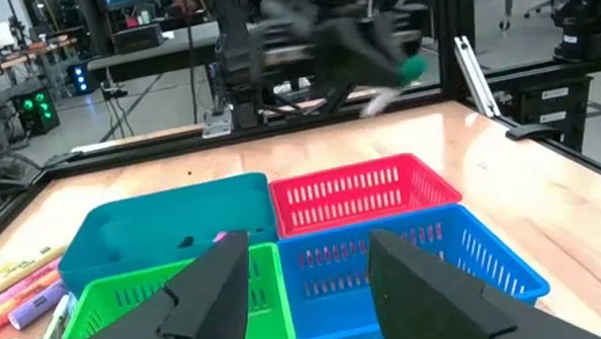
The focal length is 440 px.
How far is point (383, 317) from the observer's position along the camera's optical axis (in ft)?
0.32

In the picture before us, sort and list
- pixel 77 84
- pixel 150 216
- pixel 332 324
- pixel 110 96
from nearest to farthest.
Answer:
pixel 332 324, pixel 150 216, pixel 110 96, pixel 77 84

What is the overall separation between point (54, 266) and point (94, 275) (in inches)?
5.64

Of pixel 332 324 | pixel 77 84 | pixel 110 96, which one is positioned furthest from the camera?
pixel 77 84

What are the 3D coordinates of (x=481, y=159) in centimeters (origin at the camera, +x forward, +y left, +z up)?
(55.3, -21.8, 1.2)

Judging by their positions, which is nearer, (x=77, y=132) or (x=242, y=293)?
(x=242, y=293)

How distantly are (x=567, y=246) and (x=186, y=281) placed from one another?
39.3 cm

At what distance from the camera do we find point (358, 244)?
1.162 feet

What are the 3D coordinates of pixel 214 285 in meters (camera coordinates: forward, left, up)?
(0.074, 0.015, -0.020)

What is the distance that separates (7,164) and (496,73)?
100.72 inches

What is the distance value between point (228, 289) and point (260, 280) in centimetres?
27.7

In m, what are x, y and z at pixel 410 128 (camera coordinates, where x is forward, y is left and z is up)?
(0.685, -0.166, 0.063)

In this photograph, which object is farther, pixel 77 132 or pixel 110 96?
pixel 77 132

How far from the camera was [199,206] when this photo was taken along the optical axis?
45.2cm

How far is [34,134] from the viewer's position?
364.6 centimetres

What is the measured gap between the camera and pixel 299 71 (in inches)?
15.71

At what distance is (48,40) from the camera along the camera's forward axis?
411.3 cm

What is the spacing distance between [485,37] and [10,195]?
4.21 meters

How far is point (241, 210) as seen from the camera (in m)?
0.46

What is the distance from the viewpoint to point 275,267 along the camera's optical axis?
312 mm

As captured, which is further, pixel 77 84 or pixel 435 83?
pixel 77 84

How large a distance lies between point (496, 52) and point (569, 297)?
3.66 m

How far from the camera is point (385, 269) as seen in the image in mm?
95
